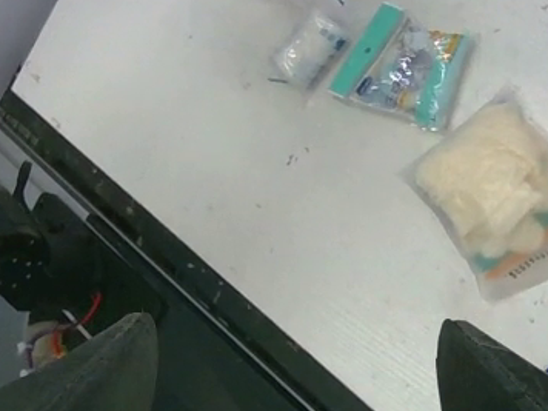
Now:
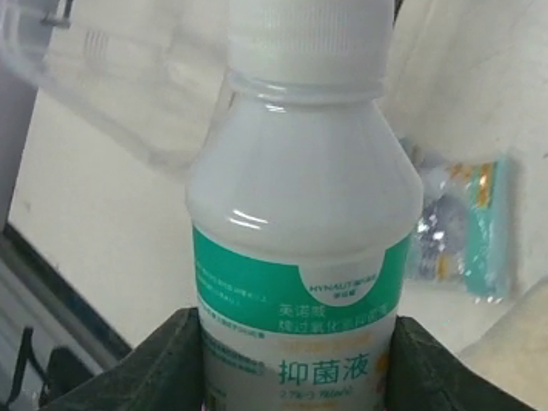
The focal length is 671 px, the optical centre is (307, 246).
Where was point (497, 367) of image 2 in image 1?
[448, 157]
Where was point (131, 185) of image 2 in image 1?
[149, 57]
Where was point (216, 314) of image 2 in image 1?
moved
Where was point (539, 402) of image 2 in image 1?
[474, 181]
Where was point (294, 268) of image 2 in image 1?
out of view
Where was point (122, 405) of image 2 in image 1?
on the gripper
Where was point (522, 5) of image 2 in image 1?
out of view
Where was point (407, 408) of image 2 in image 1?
on the gripper
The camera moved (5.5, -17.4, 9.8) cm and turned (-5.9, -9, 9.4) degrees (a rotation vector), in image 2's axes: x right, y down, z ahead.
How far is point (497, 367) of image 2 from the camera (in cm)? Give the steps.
In image 1: (448, 157)
Lens distortion: small
With the camera's turn undone = (448, 157) rotated by (5.9, 9, -9.4) degrees = (543, 47)
Parallax in y = 47 − 367 = -320 px
Pixels from centre = 47 − 246 = -199 px
Depth = (focal length × move down − pixels from centre × move ahead) ÷ parallax = (671 × (-17.4) − (-199) × 9.8) ÷ (-320) = (-11675.4 − (-1950.2)) ÷ (-320) = -9725.2 ÷ (-320) = 30.4 cm
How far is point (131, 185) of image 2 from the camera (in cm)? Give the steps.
In image 1: (149, 57)
Lens distortion: small
With the camera's turn undone = (149, 57) rotated by (5.9, 9, -9.4) degrees = (219, 7)
Parallax in y = 7 − 185 = -178 px
Pixels from centre = 7 − 246 = -239 px
Depth = (focal length × move down − pixels from centre × move ahead) ÷ parallax = (671 × (-17.4) − (-239) × 9.8) ÷ (-178) = (-11675.4 − (-2342.2)) ÷ (-178) = -9333.2 ÷ (-178) = 52.4 cm
